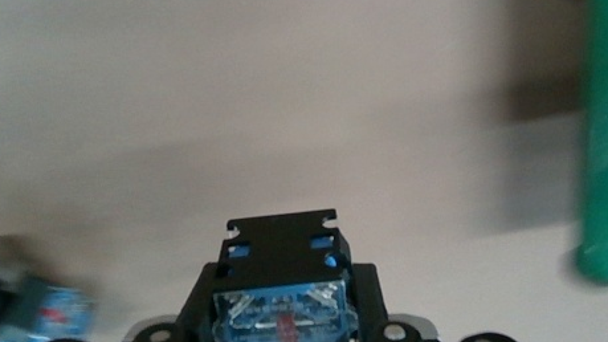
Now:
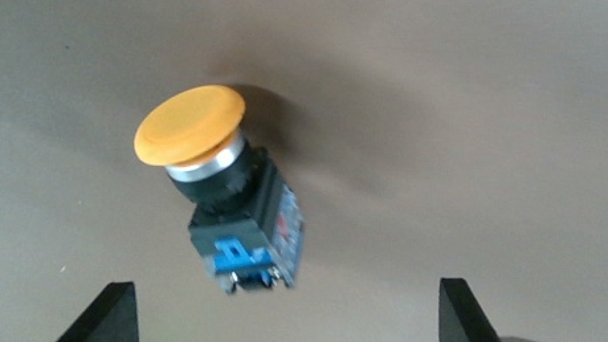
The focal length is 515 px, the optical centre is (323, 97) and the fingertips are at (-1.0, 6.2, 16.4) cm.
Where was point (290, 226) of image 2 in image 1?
[67, 311]
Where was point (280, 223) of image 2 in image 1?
[48, 314]
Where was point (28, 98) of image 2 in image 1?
out of view
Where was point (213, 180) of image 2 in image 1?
out of view
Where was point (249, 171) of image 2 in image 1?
[0, 295]
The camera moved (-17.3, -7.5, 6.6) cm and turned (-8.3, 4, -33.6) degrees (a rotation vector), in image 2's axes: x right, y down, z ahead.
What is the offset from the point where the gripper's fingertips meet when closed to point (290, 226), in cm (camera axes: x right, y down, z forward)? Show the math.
Match in image 1: (67, 311)
Lens distortion: small
With the camera's turn undone = (67, 311) rotated by (8.3, -4, 33.6) degrees = (-27, 52)
Disparity in x = -27 − 290 = -317 px
Pixels from centre = -27 − 323 = -350 px
Depth = (focal length × move right − pixels from centre × move ahead) / disparity = (515 × (-17.3) − (-350) × 6.6) / (-317) = (-8909.5 − (-2310)) / (-317) = -6599.5 / (-317) = 20.8 cm
Right of the camera = (x − centre x) × depth / focal length = (290 − 323) × 20.8 / 515 = -1.3 cm
Down from the camera = (y − centre y) × depth / focal length = (226 − 97) × 20.8 / 515 = 5.2 cm
From the fingertips = (right, down, depth) − fingertips = (-1.3, 5.2, 20.8) − (-1.0, 6.2, 16.4) = (-0.3, -1.0, 4.4) cm
Would the fingertips close on that exact spot? no
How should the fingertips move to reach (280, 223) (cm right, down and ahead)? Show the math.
Match in image 1: (48, 314)
Lens distortion: small
With the camera's turn undone = (48, 314) rotated by (8.3, -4, 33.6) degrees = (-46, 44)
Disparity in x = -46 − 280 = -326 px
Pixels from centre = -46 − 323 = -369 px
Depth = (focal length × move right − pixels from centre × move ahead) / disparity = (515 × (-17.3) − (-369) × 6.6) / (-326) = (-8909.5 − (-2435.4)) / (-326) = -6474.1 / (-326) = 19.9 cm
Right of the camera = (x − centre x) × depth / focal length = (280 − 323) × 19.9 / 515 = -1.7 cm
Down from the camera = (y − centre y) × depth / focal length = (223 − 97) × 19.9 / 515 = 4.9 cm
From the fingertips = (right, down, depth) − fingertips = (-1.7, 4.9, 19.9) − (-1.0, 6.2, 16.4) = (-0.7, -1.3, 3.5) cm
Would the fingertips close on that exact spot? no
